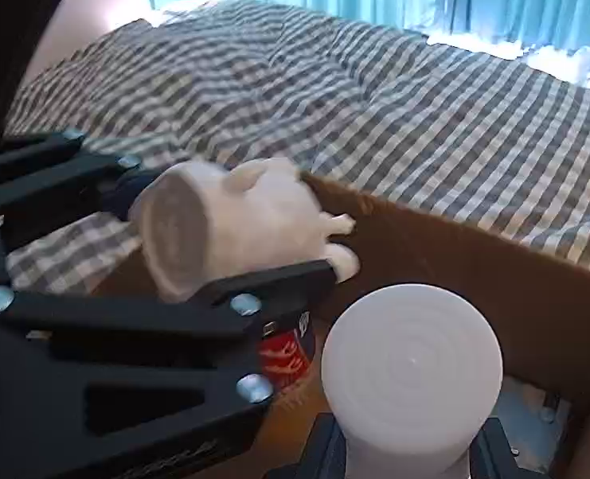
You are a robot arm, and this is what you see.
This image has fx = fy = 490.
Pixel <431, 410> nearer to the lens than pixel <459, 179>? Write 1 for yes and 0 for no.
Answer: 1
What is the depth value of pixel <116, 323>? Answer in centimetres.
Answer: Maybe 10.2 centimetres.
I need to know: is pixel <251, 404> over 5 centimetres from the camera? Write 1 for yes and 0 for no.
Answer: 1
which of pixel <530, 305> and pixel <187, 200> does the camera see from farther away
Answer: Pixel <530, 305> lies farther out.
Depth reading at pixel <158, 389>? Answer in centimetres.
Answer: It's roughly 9.3 centimetres from the lens.
